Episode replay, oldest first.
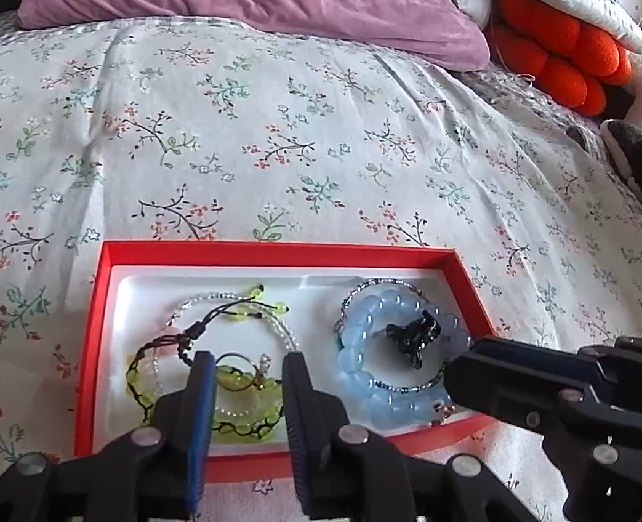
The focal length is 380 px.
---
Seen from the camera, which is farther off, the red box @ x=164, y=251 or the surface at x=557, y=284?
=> surface at x=557, y=284
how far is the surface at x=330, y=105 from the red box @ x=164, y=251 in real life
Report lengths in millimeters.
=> 247
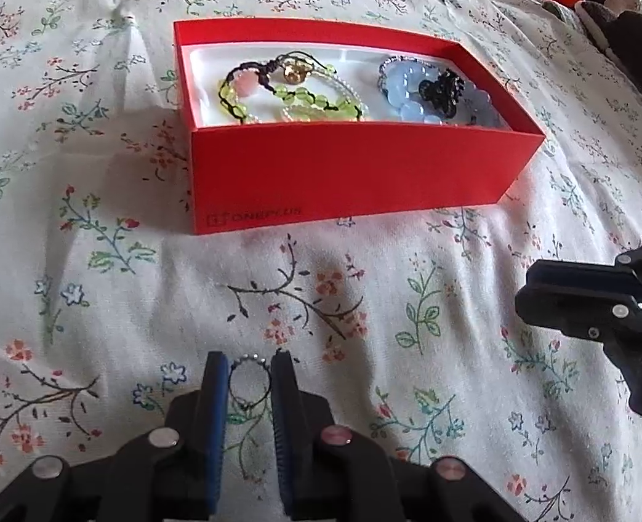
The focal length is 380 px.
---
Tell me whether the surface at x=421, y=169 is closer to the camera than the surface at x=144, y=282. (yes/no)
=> No
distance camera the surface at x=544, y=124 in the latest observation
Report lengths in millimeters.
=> 287
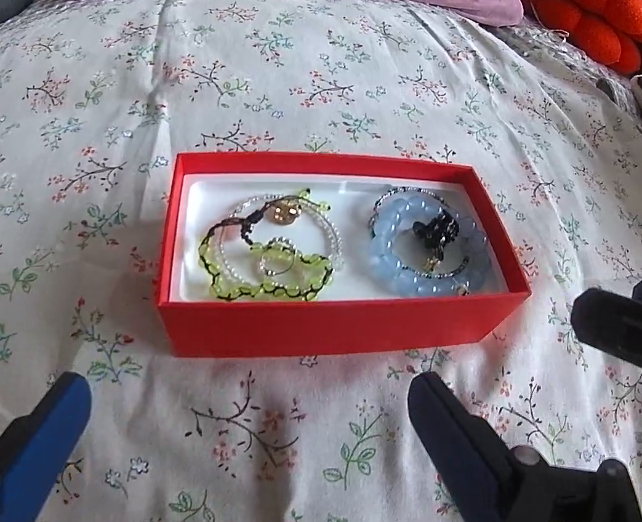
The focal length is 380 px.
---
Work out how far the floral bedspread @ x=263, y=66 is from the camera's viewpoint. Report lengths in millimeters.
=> 313
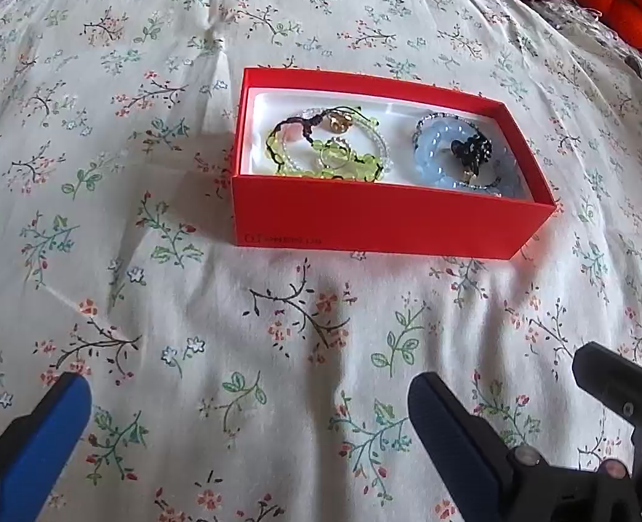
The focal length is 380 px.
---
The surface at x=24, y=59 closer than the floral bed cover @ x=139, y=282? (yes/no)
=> No
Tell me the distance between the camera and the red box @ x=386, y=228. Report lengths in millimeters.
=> 195
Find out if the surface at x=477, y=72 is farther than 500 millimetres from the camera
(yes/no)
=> No
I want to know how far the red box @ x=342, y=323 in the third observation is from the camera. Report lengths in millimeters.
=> 163
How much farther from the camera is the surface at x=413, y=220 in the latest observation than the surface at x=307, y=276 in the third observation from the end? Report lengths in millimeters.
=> 36
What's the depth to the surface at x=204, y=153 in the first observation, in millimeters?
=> 266
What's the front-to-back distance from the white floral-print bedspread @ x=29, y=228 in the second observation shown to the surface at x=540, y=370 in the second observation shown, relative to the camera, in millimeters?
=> 34
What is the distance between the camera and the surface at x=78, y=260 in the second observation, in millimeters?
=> 126
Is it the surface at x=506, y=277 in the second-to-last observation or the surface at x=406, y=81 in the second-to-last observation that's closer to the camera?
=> surface at x=506, y=277 in the second-to-last observation
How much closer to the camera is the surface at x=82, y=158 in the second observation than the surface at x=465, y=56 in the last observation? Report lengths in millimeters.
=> 189
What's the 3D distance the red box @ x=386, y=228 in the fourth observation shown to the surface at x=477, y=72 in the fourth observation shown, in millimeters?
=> 251
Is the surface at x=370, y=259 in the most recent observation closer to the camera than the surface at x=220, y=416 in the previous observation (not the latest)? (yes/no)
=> No
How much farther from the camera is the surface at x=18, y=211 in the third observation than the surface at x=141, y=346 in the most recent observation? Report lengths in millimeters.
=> 39
